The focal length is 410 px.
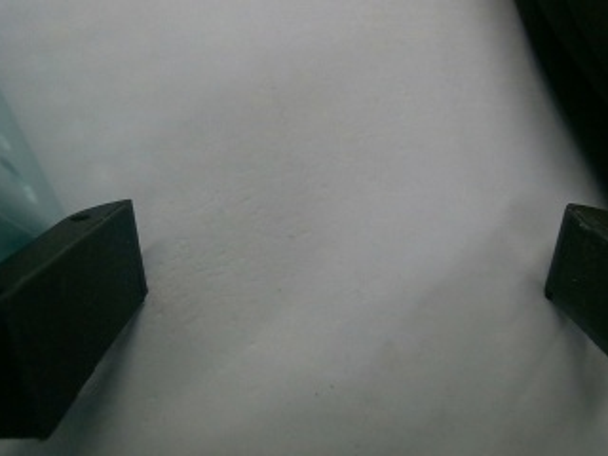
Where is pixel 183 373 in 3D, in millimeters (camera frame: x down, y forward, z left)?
(31, 89, 26)

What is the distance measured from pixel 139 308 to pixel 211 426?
0.100ft

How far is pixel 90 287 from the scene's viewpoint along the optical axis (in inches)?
2.73

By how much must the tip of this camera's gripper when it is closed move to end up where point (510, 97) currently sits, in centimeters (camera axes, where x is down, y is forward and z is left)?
(-4.0, 0.7, -4.6)

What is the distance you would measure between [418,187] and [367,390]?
5.2 cm

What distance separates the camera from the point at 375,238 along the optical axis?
10.1 cm

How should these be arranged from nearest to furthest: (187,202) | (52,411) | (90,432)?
(52,411)
(90,432)
(187,202)

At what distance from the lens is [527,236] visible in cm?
10.1

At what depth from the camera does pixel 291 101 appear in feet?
0.385

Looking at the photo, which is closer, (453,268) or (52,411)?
(52,411)

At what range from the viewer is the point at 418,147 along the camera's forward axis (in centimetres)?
11.1

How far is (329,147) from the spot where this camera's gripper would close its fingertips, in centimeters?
2.5

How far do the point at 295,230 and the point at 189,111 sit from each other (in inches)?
1.86

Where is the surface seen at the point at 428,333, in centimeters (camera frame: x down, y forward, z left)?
(2.4, 9.1, -2.8)

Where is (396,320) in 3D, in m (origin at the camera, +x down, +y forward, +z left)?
(0.021, 0.093, -0.021)

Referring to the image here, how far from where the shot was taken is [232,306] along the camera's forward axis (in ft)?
0.310

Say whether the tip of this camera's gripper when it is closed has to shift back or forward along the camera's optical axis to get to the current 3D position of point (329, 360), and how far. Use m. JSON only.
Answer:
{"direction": "back", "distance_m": 0.022}

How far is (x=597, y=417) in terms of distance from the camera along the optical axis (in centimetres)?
8.3

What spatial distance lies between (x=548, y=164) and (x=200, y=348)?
0.101m

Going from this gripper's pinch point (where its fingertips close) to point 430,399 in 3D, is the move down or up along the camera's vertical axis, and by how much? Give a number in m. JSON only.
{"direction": "down", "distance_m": 0.034}

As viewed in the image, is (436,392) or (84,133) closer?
(436,392)

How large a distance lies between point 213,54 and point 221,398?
9.6cm

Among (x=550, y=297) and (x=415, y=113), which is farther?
(x=415, y=113)

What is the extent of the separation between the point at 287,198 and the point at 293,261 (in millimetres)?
17

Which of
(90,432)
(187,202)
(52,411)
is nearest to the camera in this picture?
(52,411)

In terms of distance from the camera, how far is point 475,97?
0.387 feet

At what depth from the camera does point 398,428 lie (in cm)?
8.3
